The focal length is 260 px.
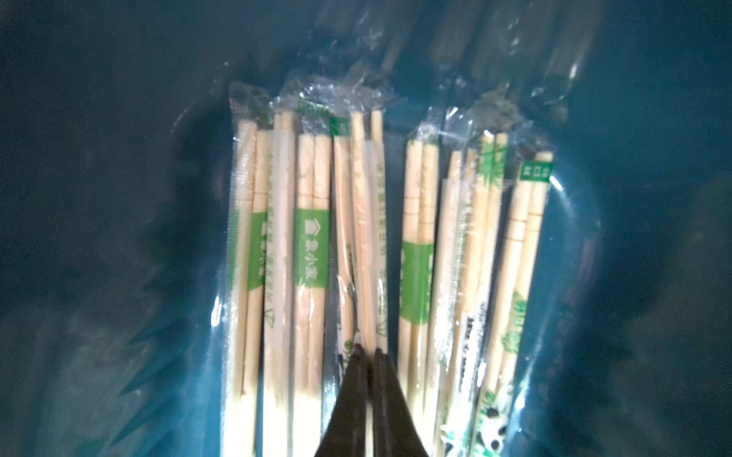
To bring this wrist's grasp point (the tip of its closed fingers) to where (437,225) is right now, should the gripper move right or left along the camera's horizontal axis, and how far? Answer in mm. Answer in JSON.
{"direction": "right", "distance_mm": 25}

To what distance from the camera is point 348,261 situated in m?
0.089

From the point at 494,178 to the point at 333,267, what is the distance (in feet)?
0.202

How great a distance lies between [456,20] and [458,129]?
0.091ft

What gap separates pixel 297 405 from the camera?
0.093 metres

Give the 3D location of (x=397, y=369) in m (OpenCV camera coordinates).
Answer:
(0.012, 0.052, 0.098)

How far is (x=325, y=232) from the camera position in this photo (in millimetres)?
88

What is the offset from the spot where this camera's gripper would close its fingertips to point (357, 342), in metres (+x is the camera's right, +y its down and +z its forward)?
(-0.003, -0.012, -0.004)

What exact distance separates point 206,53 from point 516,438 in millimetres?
170

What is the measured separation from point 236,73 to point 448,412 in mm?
132

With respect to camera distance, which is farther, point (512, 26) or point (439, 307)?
point (439, 307)

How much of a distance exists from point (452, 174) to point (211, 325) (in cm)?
10.7

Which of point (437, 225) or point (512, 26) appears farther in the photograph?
point (437, 225)

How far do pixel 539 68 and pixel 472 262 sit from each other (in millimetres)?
58

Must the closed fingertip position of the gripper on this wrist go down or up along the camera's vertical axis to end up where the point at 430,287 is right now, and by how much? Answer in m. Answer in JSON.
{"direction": "up", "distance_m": 0.030}

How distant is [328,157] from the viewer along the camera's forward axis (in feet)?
0.276

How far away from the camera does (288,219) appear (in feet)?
0.283

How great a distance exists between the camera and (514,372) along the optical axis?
0.328ft

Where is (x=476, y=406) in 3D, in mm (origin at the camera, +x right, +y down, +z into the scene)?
(41, 63, 95)

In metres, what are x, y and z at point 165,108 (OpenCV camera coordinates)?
(-0.061, -0.033, 0.078)

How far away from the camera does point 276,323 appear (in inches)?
3.56

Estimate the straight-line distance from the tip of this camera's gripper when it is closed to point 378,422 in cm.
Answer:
3.2

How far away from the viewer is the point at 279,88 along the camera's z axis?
3.35 inches

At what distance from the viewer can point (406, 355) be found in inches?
3.62
